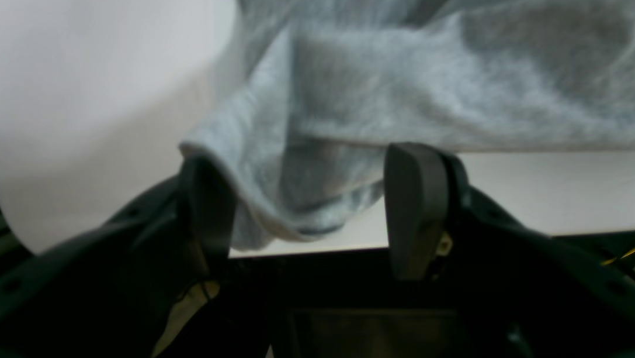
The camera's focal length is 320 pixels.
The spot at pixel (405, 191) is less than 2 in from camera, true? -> No
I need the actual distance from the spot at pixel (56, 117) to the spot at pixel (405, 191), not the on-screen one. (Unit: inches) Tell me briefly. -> About 9.7 in.
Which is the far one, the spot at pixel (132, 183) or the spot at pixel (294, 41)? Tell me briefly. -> It would be the spot at pixel (132, 183).
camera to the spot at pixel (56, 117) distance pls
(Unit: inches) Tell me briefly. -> It's roughly 8.6 in from the lens.
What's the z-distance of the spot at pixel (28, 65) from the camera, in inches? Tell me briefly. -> I'd estimate 8.3 in.
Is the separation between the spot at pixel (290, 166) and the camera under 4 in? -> No
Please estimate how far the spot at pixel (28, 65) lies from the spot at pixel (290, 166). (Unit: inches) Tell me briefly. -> Roughly 7.7 in.
